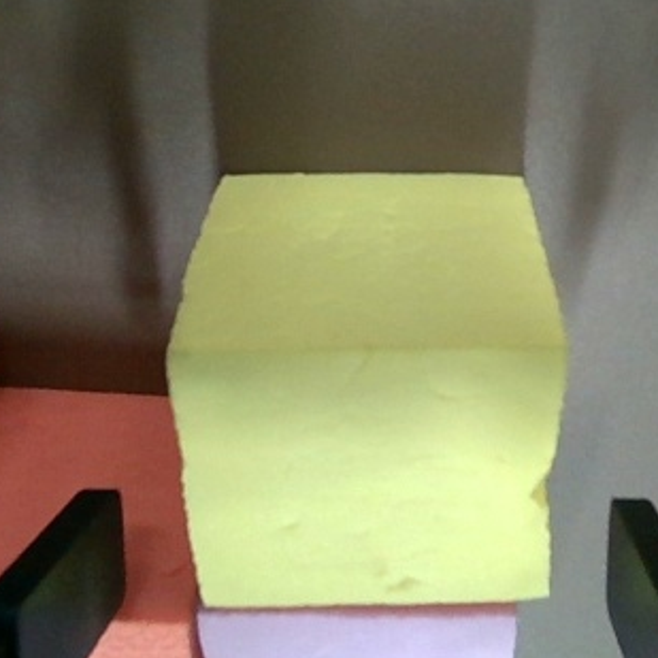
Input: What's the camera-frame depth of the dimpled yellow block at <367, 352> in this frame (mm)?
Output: 117
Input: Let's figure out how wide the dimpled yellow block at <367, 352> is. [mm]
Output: 57
